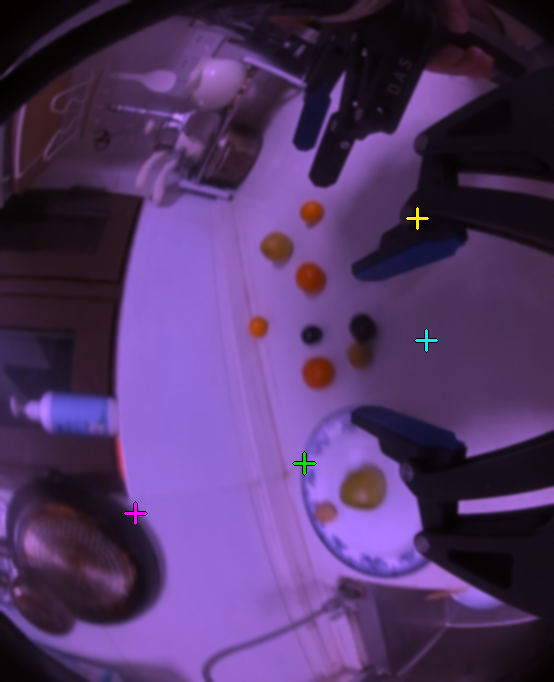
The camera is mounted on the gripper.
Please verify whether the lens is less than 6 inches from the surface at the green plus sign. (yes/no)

No.

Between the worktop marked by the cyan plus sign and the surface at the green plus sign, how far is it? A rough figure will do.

About 9 inches.

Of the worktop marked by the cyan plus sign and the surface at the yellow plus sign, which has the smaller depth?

The surface at the yellow plus sign.

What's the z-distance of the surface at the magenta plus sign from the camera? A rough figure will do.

About 10 inches.

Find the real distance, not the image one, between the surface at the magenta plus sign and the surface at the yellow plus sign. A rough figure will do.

About 16 inches.

